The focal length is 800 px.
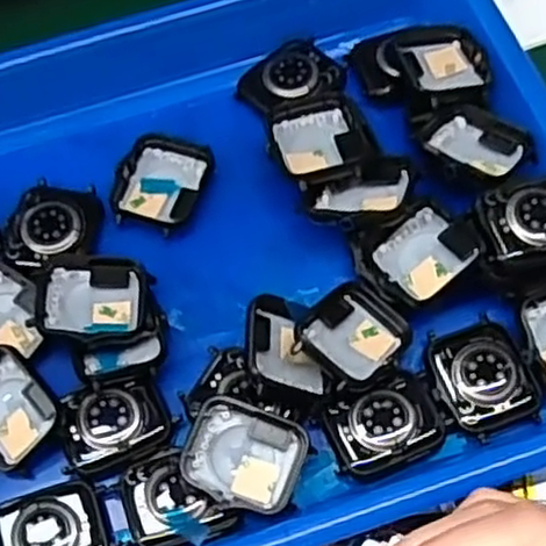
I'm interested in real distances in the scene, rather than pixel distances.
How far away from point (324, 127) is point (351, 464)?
0.477 feet

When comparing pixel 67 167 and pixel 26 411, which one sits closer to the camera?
pixel 26 411

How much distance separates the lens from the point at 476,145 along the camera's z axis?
0.358m

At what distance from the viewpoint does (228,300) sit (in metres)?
0.331

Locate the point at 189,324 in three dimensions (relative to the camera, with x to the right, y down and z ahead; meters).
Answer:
(-0.034, 0.021, 0.324)

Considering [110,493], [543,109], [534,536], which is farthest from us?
[543,109]

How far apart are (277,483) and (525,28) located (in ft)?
1.000

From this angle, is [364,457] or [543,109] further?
[543,109]

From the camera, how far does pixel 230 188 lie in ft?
1.171

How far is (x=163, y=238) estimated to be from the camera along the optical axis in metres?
0.345

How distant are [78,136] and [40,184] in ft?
0.106

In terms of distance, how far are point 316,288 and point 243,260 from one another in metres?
0.033

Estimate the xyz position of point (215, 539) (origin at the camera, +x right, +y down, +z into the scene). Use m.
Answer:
(-0.021, 0.096, 0.277)

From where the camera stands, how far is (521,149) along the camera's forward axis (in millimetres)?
356

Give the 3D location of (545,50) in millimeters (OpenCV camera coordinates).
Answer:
(134, -106, 424)

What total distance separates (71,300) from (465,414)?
16.1 centimetres

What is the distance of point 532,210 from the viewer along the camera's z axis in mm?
317

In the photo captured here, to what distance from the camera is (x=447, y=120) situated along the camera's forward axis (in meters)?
0.364

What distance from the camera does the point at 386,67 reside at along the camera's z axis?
1.249 ft

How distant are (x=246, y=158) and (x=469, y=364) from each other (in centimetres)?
13.4

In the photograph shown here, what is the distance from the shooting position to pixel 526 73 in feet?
1.194

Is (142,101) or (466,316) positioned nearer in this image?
(466,316)

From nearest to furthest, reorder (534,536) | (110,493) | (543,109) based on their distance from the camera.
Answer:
(534,536) → (110,493) → (543,109)
